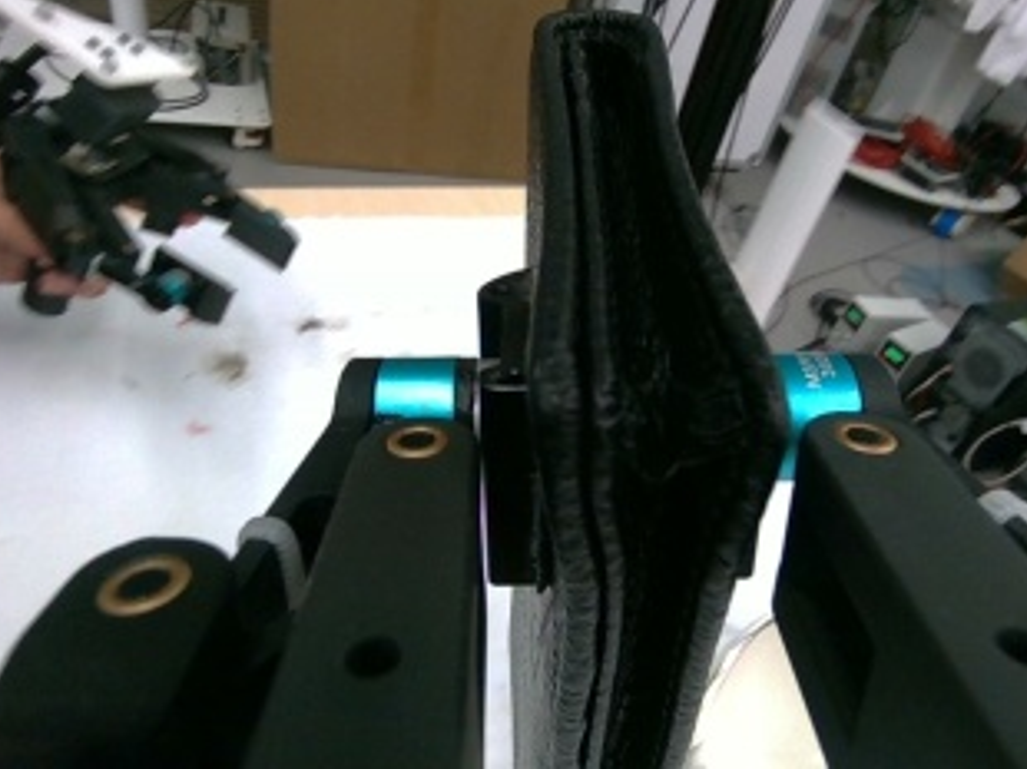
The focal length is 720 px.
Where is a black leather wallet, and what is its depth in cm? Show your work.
Location: (654, 389)
Edge pixels: (530, 388), (772, 397)
Size in the image = √((772 − 530)² + (397 − 388)²) = 242 px
Real size ≈ 2.3 cm
Depth = focal length × real size / size in the image = 720 × 2.3 / 242 = 6.8 cm
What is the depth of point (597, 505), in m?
0.073
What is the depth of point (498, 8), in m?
1.653
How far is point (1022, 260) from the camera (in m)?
2.492
